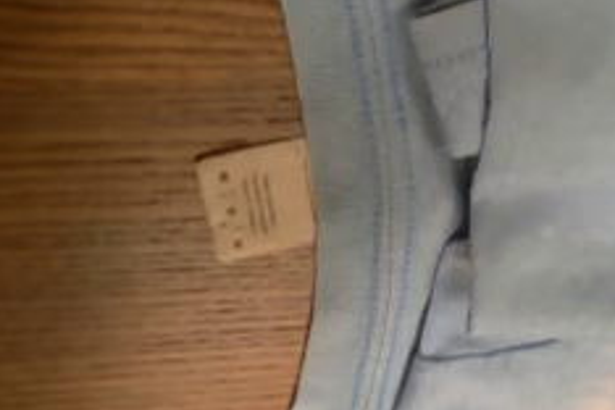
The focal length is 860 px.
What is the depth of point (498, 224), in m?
0.192
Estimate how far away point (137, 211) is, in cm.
18.3
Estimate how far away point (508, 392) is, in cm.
22.7
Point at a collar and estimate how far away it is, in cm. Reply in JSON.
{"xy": [356, 95], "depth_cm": 17.9}
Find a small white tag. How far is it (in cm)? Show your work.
Position in the image: (258, 201)
Edges: (204, 209), (310, 189)
Size in the image = √((310 − 204)² + (209 − 189)²) = 108 px
Actual size ≈ 2.3 cm
Depth = focal length × actual size ÷ size in the image = 860 × 2.3 ÷ 108 = 18.3 cm
